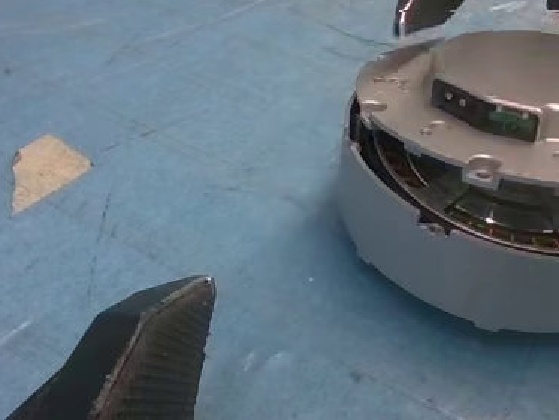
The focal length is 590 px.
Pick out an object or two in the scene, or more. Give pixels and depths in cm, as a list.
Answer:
- small pale scrap (48, 168): 18.9 cm
- motor housing (470, 274): 12.5 cm
- lid (544, 106): 12.2 cm

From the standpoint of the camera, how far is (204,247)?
16.4 cm

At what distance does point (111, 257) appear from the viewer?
0.526 feet

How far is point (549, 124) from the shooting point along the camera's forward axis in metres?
0.123

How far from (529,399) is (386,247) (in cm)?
4.9

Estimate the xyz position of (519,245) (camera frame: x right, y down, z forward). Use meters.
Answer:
(0.050, 0.008, 0.119)

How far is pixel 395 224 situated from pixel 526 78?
4.7 cm

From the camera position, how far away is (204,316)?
10.1cm

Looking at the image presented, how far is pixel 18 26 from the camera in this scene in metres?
0.261

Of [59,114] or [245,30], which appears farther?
[245,30]

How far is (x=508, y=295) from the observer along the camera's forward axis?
12.5cm

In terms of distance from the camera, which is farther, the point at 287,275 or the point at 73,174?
the point at 73,174

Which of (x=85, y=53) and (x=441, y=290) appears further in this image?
(x=85, y=53)

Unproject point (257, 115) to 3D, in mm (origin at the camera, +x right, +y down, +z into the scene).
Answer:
(-7, -34, 216)

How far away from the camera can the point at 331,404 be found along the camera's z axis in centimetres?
12.7

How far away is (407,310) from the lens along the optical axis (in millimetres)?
148

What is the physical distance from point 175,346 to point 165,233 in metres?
0.082

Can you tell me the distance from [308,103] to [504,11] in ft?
0.501
